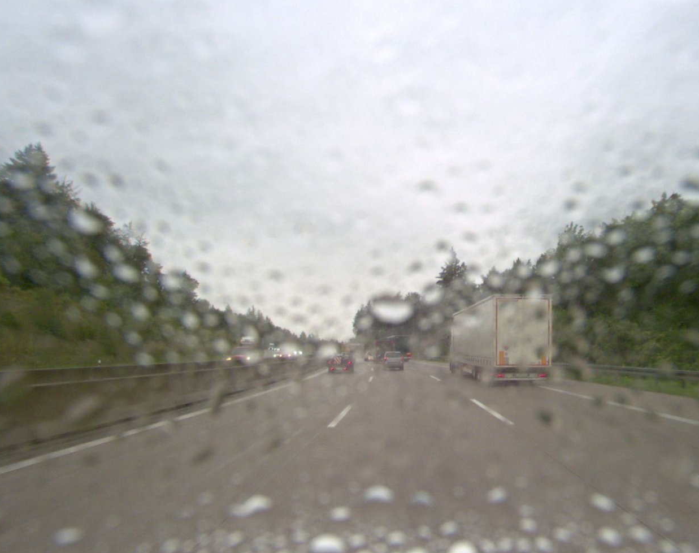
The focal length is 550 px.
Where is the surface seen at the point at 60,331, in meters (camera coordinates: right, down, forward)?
(-28.12, 5.69, 57.56)

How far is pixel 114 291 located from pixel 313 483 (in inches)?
3191

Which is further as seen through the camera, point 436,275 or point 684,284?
point 684,284

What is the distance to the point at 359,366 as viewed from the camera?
3885cm

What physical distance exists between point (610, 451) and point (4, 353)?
4922 cm

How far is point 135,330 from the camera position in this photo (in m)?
72.1

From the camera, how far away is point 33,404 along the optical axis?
34.1ft

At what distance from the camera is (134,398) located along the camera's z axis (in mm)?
14090

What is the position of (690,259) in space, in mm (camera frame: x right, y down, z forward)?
(30516, -1571, 46260)

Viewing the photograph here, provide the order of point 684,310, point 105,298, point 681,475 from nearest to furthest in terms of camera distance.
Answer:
point 681,475 < point 684,310 < point 105,298

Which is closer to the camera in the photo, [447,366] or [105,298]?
[447,366]

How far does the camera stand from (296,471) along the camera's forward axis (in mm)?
7017

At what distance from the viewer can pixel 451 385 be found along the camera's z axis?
24212 mm

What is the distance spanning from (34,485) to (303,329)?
105 ft

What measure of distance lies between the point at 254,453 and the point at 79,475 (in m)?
2.37

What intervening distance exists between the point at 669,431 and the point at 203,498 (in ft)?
26.3

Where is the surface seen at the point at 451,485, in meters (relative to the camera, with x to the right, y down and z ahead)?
(1.18, 2.35, 5.90)

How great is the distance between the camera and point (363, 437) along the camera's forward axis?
9.84 m

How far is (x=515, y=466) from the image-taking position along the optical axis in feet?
22.5

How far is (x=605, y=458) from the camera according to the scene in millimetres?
7004

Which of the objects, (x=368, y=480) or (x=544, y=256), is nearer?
(x=368, y=480)

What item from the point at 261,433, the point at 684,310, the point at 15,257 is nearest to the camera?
the point at 261,433

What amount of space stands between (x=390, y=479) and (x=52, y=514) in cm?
353
